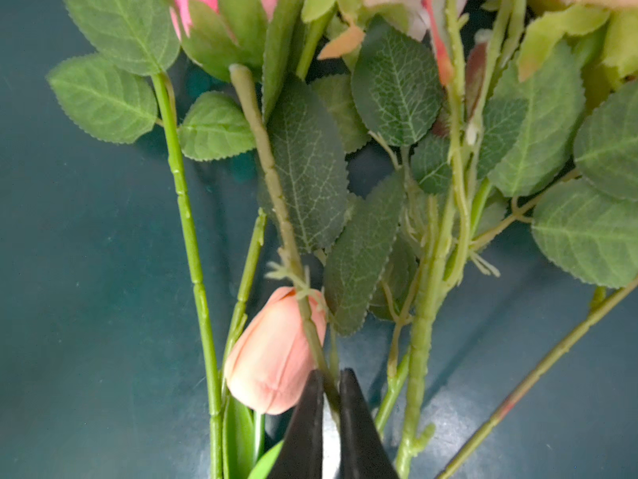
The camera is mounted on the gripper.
Which is the more faraway one, the surface at (348, 153) or the peach bud at (274, 353)?

surface at (348, 153)

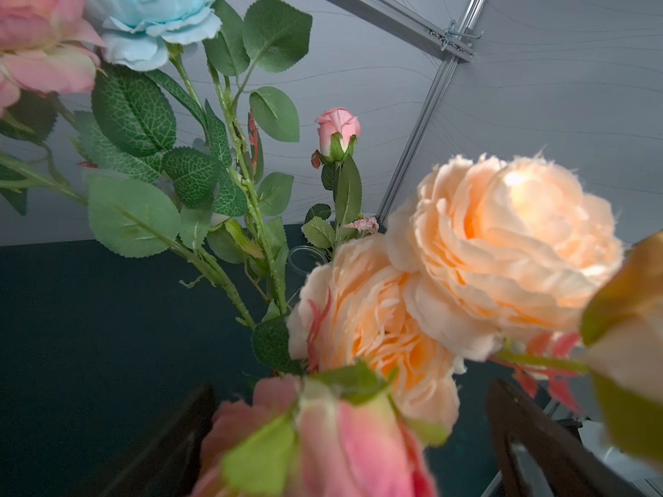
Which is the more faraway one, the surface at (274, 205) or the surface at (541, 145)?

surface at (541, 145)

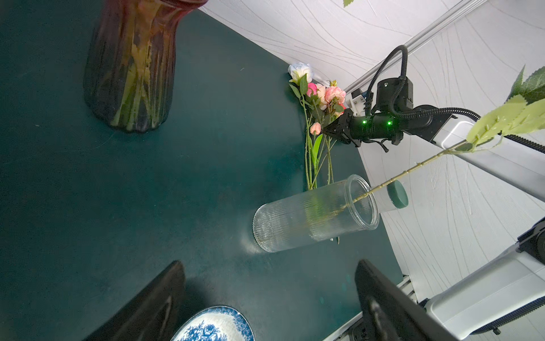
Which is the more faraway one, the surface at (288, 226) or the green-lidded jar at (397, 193)?

green-lidded jar at (397, 193)

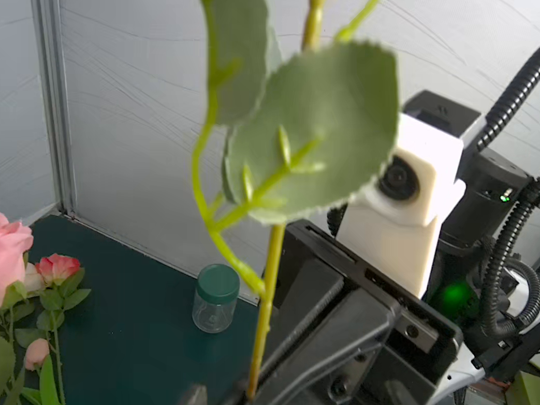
Which is the more faraway one, the surface at (161, 384) or the surface at (88, 201)?

surface at (88, 201)

